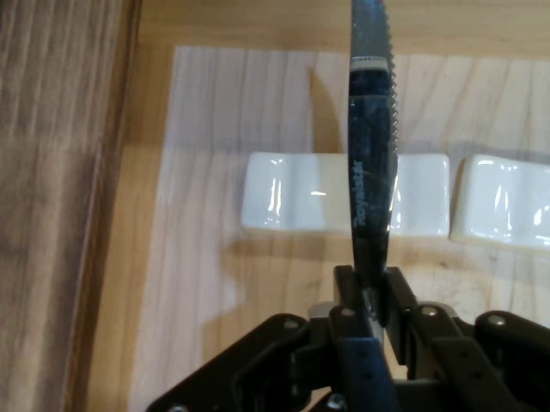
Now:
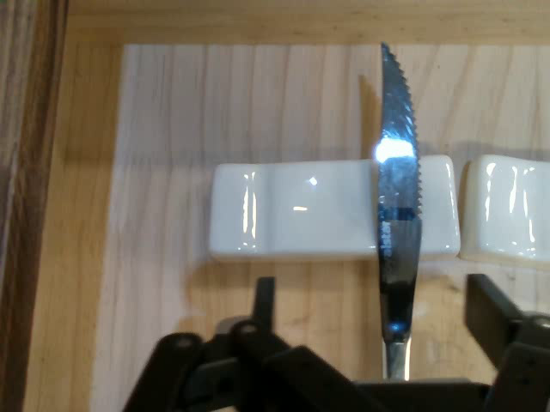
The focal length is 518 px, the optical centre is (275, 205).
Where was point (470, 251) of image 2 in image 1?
[458, 235]
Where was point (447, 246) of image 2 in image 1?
[439, 230]
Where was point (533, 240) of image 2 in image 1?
[510, 228]
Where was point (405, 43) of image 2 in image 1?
[417, 54]
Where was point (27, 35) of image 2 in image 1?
[109, 54]
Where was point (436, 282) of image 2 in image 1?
[429, 259]
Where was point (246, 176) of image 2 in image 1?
[274, 163]
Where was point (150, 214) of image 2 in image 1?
[194, 191]
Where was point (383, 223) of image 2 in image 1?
moved
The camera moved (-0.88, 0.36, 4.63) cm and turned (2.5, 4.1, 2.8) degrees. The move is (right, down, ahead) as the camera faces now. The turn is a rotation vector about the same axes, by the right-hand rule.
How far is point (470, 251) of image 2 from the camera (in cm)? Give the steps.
In image 1: (458, 235)
Lens distortion: small
Without the rotation = (458, 235) rotated by (-2.5, -4.1, -2.8) degrees = (420, 249)
Disparity in x = 420 - 470 = -50 px
Pixels from centre = 420 - 275 = 145 px
Depth = (focal length * move right - pixels from centre * move ahead) / disparity = (518 * (-0.88) - 145 * 4.63) / (-50) = (-455.84 - 671.35) / (-50) = -1127.19 / (-50) = 22.5 cm
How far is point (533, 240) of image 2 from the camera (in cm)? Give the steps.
In image 1: (510, 228)
Lens distortion: small
Without the rotation = (510, 228) rotated by (-2.5, -4.1, -2.8) degrees = (468, 239)
Disparity in x = 468 - 533 = -65 px
Pixels from centre = 468 - 275 = 193 px
Depth = (focal length * move right - pixels from centre * move ahead) / disparity = (518 * (-0.88) - 193 * 4.63) / (-65) = (-455.84 - 893.59) / (-65) = -1349.43 / (-65) = 20.8 cm
